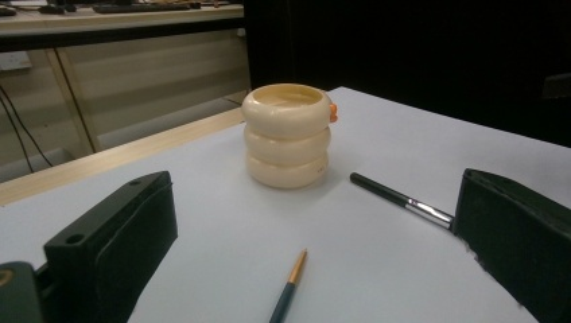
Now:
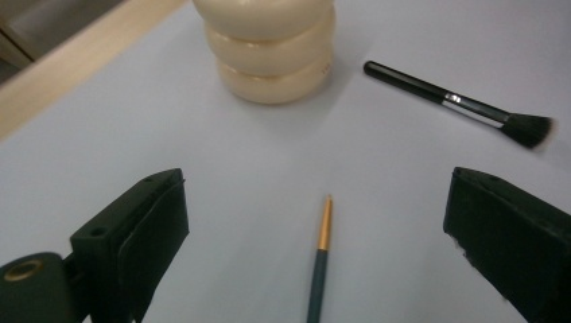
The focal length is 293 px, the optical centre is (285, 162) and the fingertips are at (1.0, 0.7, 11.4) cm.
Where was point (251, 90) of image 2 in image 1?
[264, 175]
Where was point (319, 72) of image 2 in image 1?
[316, 170]
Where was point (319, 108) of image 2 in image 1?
[313, 196]
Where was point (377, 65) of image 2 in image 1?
[360, 176]
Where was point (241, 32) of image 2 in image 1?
[267, 131]
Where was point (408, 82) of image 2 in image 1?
[382, 190]
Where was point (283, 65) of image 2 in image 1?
[290, 157]
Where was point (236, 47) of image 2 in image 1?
[262, 143]
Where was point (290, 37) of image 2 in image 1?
[298, 139]
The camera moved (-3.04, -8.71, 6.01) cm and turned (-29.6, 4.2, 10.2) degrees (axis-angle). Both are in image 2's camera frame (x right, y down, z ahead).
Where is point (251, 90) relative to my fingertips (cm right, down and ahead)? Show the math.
Match in image 1: (264, 175)
Lens distortion: small
Corrected for the turn = (264, 175) rotated by (29.6, -4.2, -10.2) degrees = (226, 19)
Shift in y = 19 − 90 = -71 px
Pixels from centre = 19 − 162 = -143 px
Depth = (focal length × move down − pixels from centre × move ahead) / shift = (293 × (-8.71) − (-143) × 6.01) / (-71) = (-2552.03 − (-859.43)) / (-71) = -1692.6 / (-71) = 23.8 cm
Right of the camera = (x − centre x) × depth / focal length = (251 − 285) × 23.8 / 293 = -2.8 cm
Down from the camera = (y − centre y) × depth / focal length = (90 − 162) × 23.8 / 293 = -5.8 cm
From the fingertips = (right, down, depth) − fingertips = (-2.8, -5.8, 23.8) − (1.0, 0.7, 11.4) = (-3.8, -6.5, 12.4) cm
Between the fingers? no
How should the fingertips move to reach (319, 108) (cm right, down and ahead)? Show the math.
Match in image 1: (313, 196)
Lens distortion: small
Corrected for the turn = (313, 196) rotated by (29.6, -4.2, -10.2) degrees = (284, 35)
Shift in y = 35 − 108 = -73 px
Pixels from centre = 35 − 162 = -127 px
Depth = (focal length × move down − pixels from centre × move ahead) / shift = (293 × (-8.71) − (-127) × 6.01) / (-73) = (-2552.03 − (-763.27)) / (-73) = -1788.76 / (-73) = 24.5 cm
Right of the camera = (x − centre x) × depth / focal length = (319 − 285) × 24.5 / 293 = 2.8 cm
Down from the camera = (y − centre y) × depth / focal length = (108 − 162) × 24.5 / 293 = -4.5 cm
From the fingertips = (right, down, depth) − fingertips = (2.8, -4.5, 24.5) − (1.0, 0.7, 11.4) = (1.8, -5.2, 13.1) cm
Between the fingers? no
